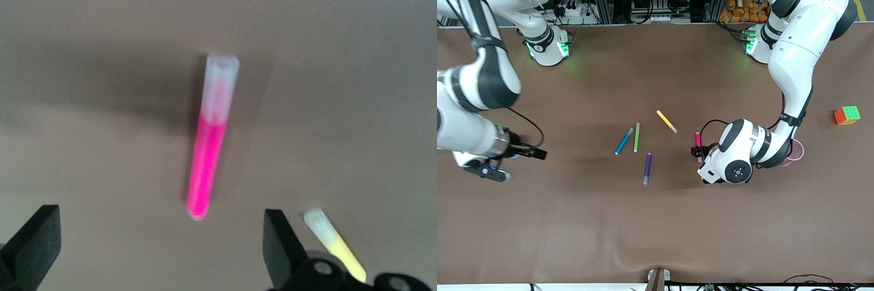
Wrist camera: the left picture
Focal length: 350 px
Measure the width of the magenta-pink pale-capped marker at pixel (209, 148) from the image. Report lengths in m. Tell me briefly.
To fit around the magenta-pink pale-capped marker at pixel (209, 148), the fingers should spread 0.017m.
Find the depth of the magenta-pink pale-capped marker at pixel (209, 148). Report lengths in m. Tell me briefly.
The magenta-pink pale-capped marker at pixel (209, 148) lies at roughly 0.201m from the camera.
